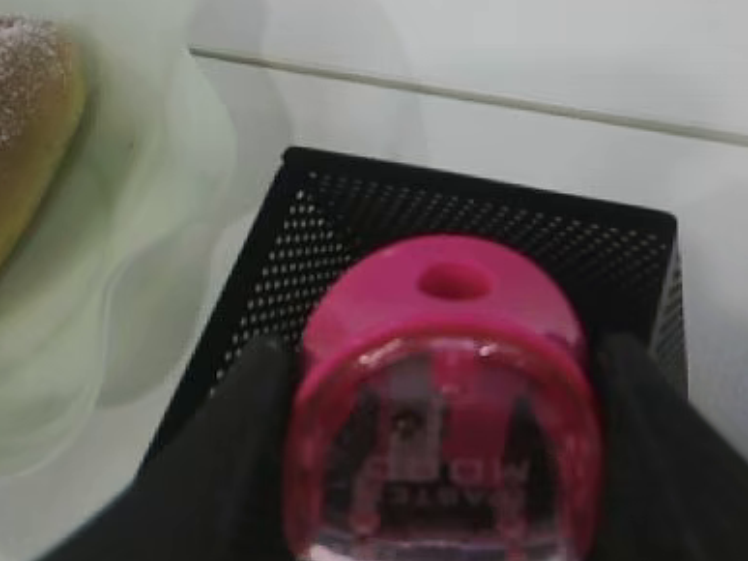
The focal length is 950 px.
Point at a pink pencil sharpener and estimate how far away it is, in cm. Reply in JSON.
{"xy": [445, 453], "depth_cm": 10.7}
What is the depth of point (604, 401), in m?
0.101
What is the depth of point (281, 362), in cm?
10.8
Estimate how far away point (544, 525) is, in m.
0.110
